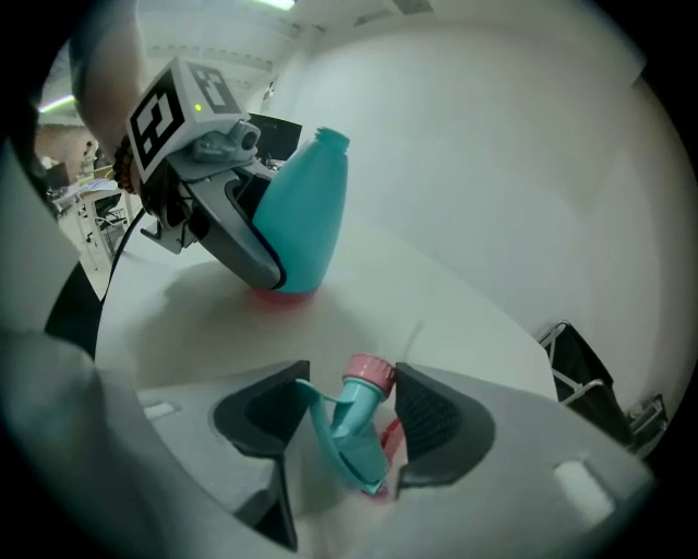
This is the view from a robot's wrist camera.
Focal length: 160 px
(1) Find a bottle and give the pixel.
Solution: (300, 219)
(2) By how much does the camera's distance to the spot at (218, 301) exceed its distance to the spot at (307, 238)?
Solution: approximately 23 mm
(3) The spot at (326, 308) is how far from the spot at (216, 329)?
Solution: approximately 119 mm
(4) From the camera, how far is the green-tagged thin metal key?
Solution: not in view
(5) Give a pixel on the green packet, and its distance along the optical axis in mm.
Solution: can't see any green packet
